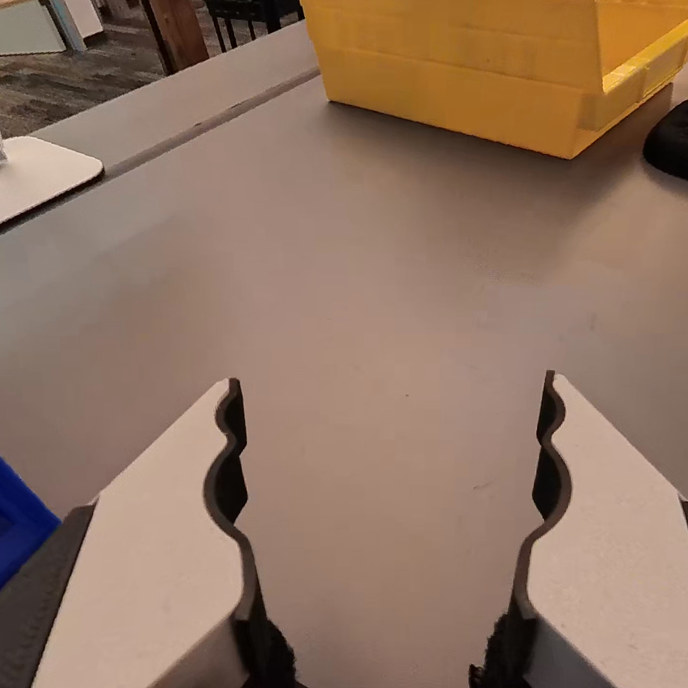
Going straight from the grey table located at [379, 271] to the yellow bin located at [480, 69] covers 7.5 inches.
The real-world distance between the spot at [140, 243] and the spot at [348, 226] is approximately 5.9 inches.
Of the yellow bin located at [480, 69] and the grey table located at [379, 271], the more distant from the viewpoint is the yellow bin.
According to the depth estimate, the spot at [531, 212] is 14.2 inches from the camera.
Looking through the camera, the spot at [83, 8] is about 154.1 inches away.
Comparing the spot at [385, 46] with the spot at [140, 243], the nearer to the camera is the spot at [140, 243].
